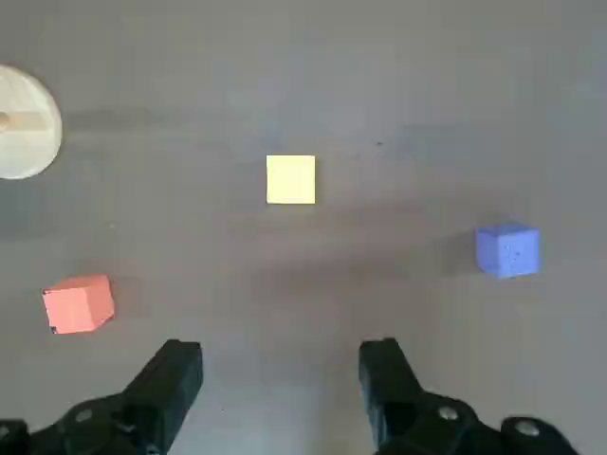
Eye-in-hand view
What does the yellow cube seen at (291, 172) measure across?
2.3 in
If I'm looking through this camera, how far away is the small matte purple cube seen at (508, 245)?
18.9 in
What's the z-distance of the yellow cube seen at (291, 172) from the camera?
18.3 in
